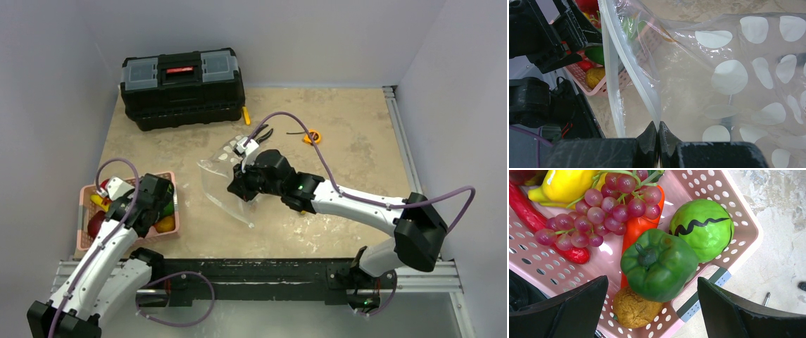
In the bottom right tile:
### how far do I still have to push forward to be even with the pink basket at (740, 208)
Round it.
About 7 cm.

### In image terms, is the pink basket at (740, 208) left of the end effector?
No.

